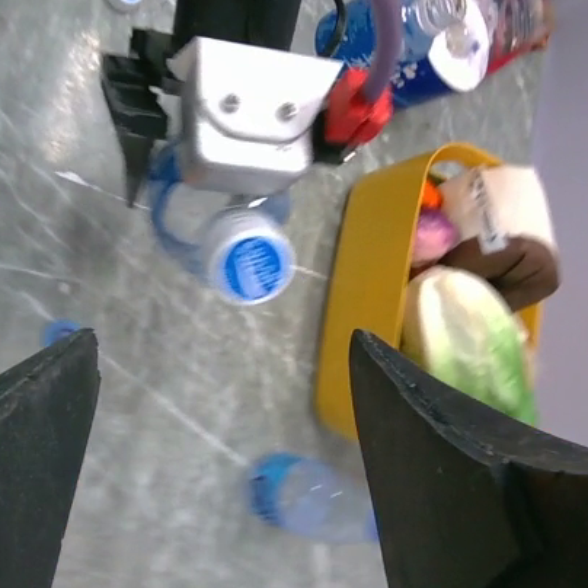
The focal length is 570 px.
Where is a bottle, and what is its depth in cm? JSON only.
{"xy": [297, 494], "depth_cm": 47.3}
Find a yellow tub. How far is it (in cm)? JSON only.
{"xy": [368, 283], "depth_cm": 53.3}
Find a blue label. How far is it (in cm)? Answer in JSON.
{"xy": [255, 268], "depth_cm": 20.3}
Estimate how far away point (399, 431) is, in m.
0.098
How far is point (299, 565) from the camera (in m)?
0.580
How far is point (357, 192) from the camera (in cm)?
59.4
